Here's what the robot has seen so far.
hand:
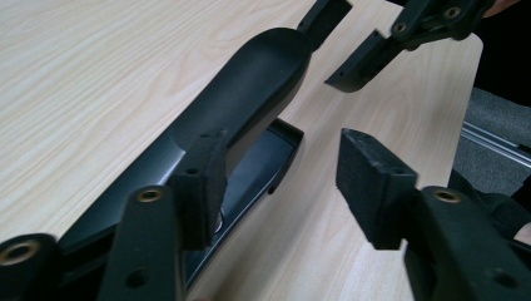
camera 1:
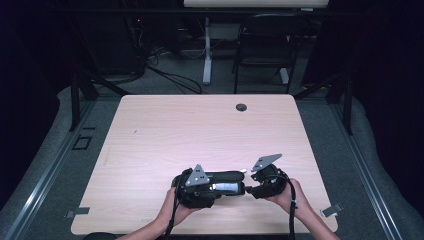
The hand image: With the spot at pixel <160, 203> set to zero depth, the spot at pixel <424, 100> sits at 20 centimetres.
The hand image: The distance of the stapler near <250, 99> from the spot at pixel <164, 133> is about 4 centimetres.
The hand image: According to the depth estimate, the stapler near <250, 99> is 12 centimetres from the camera.
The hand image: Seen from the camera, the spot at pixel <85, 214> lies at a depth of 9 centimetres.
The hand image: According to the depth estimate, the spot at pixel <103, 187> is 19 centimetres from the camera.
